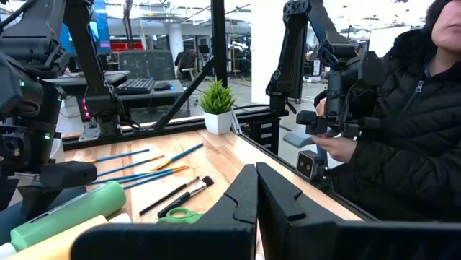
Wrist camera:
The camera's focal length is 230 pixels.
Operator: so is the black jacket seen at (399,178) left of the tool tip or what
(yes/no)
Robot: No.
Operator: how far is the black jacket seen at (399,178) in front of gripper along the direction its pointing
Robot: 26.8cm.
